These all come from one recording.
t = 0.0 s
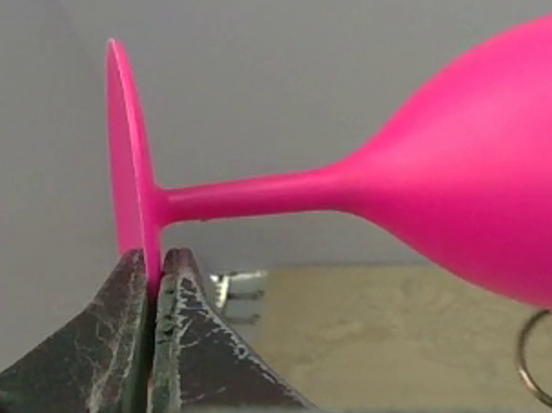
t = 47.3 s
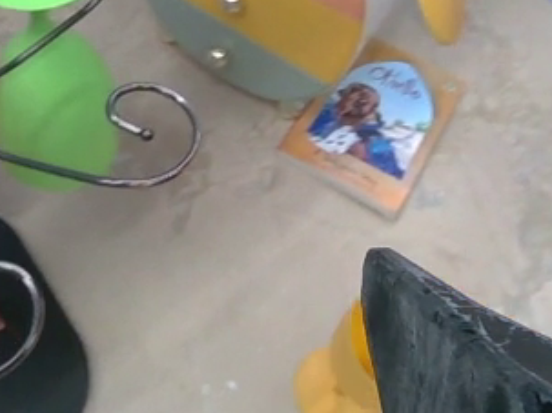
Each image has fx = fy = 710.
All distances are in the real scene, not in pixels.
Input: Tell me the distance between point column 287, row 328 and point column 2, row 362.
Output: Approx. 238 millimeters.
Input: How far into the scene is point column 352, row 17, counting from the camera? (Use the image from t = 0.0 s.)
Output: Approx. 520 millimeters.
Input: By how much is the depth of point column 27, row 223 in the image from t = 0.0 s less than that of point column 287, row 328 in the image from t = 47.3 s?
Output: 154 millimeters.
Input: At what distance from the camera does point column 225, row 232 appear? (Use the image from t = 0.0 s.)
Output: Approx. 751 millimeters.
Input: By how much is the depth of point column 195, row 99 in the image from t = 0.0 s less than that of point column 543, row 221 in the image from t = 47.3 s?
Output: 143 millimeters.
